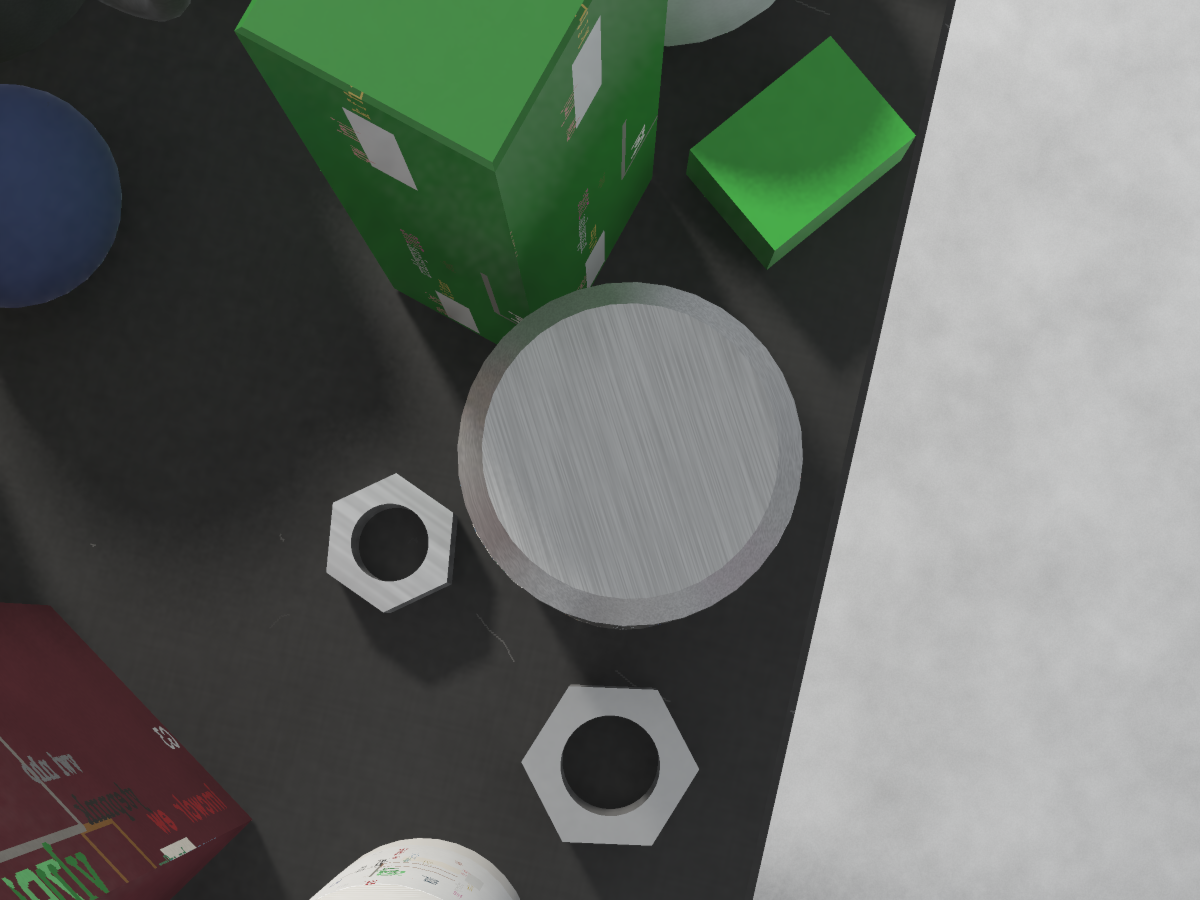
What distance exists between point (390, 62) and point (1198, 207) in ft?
2.932

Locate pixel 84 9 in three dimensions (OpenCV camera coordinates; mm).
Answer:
(-116, -99, 443)

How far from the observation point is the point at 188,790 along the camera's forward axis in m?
0.398

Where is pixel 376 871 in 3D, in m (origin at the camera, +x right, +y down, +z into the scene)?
(-0.041, 0.078, 0.366)

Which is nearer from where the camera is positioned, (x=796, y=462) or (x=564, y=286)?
(x=796, y=462)

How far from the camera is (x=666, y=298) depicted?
30.2 cm

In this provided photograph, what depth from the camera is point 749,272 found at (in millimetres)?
437

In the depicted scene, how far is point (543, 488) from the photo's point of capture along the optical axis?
29.8cm

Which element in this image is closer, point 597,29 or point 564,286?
point 597,29

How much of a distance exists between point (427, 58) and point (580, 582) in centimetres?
8.6

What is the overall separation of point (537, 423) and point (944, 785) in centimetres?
78.6

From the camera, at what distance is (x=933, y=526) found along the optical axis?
3.452 ft

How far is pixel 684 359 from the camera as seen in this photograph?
30.0cm

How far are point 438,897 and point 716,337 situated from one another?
0.116m

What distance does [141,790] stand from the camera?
1.208ft

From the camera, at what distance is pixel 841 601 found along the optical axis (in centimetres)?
104.9

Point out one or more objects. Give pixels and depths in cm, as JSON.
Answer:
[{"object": "block", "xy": [798, 152], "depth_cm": 41.7}, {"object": "nut", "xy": [351, 529], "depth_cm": 41.8}]

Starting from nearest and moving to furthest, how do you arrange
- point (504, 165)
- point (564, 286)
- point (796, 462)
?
1. point (504, 165)
2. point (796, 462)
3. point (564, 286)
